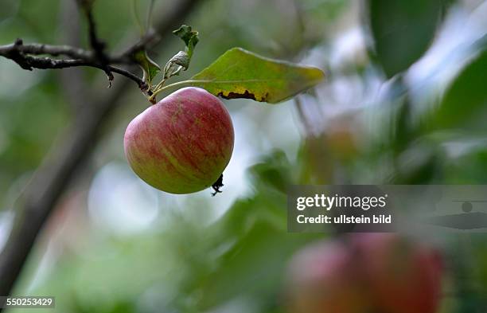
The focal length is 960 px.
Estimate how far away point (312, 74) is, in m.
0.53
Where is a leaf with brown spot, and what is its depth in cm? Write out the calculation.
Pixel: (255, 76)
Endpoints: (186, 81), (321, 80)
Span in the image = sqrt((321 - 186)^2 + (81 - 80)^2) = 135 px
Actual span ≈ 7.7 cm
Depth = focal length * actual span / span in the image = 960 * 7.7 / 135 = 54.8 cm
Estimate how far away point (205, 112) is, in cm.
54.6
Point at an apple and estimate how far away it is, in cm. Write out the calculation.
Pixel: (181, 142)
Endpoints: (133, 170), (228, 114)
Span in the image = sqrt((228 - 133)^2 + (170 - 114)^2) = 110 px
Actual span ≈ 6.3 cm
Depth = focal length * actual span / span in the image = 960 * 6.3 / 110 = 55.0 cm
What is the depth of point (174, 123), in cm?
54.7
